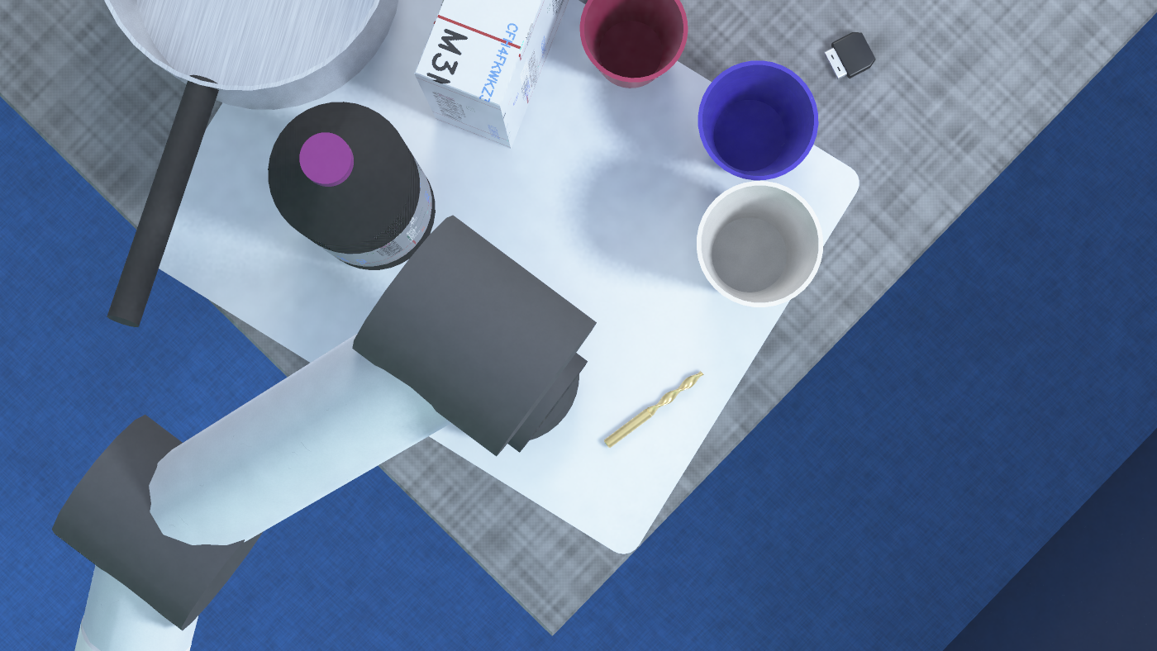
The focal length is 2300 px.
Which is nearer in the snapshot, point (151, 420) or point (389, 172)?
point (151, 420)

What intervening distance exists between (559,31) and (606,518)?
349mm

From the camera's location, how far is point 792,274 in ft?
5.246

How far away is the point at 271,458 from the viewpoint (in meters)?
1.065

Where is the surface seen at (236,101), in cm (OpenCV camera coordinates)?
(-23.8, -15.6, 160.3)

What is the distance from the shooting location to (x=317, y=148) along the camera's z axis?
4.374ft

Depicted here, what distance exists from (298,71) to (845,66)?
39.0cm

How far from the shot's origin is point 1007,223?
2.330 meters

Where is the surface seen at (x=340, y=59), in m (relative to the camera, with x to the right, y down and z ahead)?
(-0.160, -0.179, 1.550)

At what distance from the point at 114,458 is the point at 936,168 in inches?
28.97

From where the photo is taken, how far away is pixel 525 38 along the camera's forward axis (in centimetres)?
142.7

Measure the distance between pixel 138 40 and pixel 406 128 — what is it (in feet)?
0.671

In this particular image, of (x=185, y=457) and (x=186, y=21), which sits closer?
(x=185, y=457)

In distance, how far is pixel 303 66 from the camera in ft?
5.395

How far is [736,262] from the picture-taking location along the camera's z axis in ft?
5.373

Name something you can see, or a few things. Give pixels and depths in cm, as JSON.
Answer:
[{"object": "plug", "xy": [849, 55], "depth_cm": 163.9}]

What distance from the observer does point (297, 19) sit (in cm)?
164.6

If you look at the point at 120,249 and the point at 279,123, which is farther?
the point at 120,249
